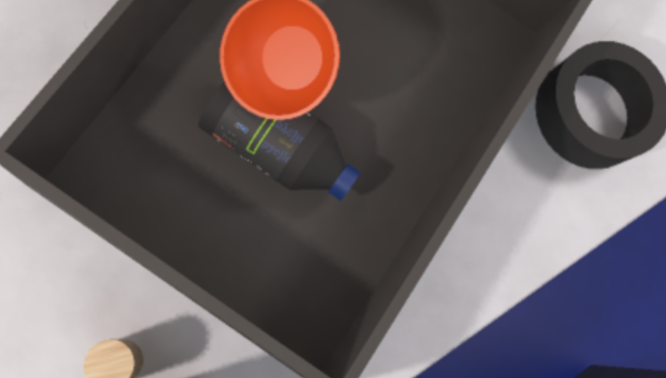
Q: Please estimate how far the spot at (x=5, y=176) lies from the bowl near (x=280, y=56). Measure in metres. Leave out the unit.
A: 0.252
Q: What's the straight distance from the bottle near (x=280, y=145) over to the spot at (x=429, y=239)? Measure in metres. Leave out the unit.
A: 0.144
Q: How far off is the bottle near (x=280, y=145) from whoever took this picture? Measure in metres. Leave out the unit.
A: 0.622
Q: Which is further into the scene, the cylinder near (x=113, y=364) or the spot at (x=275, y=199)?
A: spot at (x=275, y=199)
